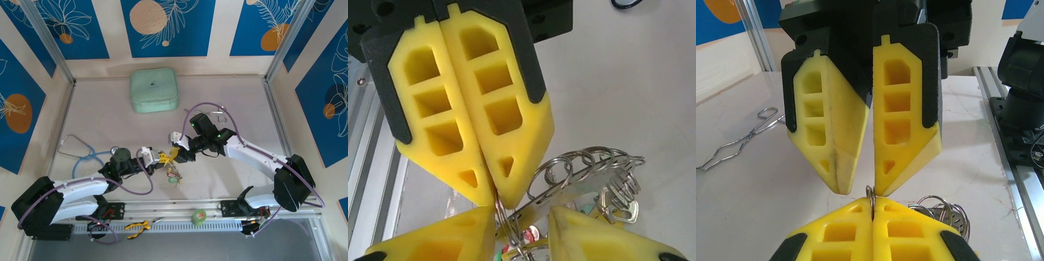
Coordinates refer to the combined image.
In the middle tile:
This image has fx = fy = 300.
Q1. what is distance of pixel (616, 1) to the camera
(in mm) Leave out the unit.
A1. 324

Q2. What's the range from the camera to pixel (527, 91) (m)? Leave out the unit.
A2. 0.089

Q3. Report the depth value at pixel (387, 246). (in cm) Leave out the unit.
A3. 6.8

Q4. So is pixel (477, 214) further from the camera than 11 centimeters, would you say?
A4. Nope.

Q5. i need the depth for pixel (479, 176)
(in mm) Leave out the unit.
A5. 92

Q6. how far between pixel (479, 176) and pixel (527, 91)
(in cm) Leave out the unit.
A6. 3.0

